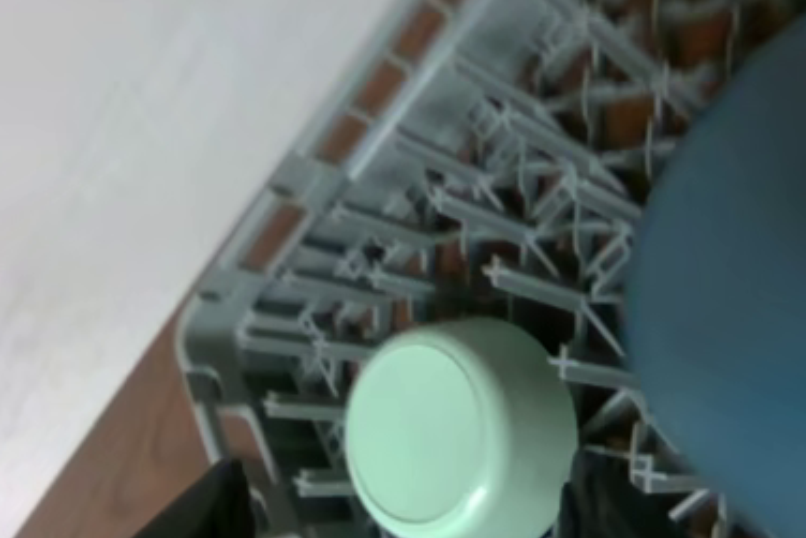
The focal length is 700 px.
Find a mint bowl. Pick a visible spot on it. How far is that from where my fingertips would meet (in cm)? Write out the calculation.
Where the fingertips would meet: pixel (393, 513), depth ≈ 9.5 cm
Mint bowl: pixel (455, 434), depth ≈ 30.5 cm
Forward = object depth - fingertip depth = 30.5 - 9.5 = 21.0 cm
Right of the fingertips ≈ 2.7 cm
Down from the fingertips ≈ 4.2 cm
Distance = sqrt(forward^2 + right^2 + down^2) = sqrt(21.0^2 + 2.7^2 + 4.2^2) = 21.6 cm
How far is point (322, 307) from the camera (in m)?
0.498
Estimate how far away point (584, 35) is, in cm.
39.4
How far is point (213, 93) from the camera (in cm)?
53.6
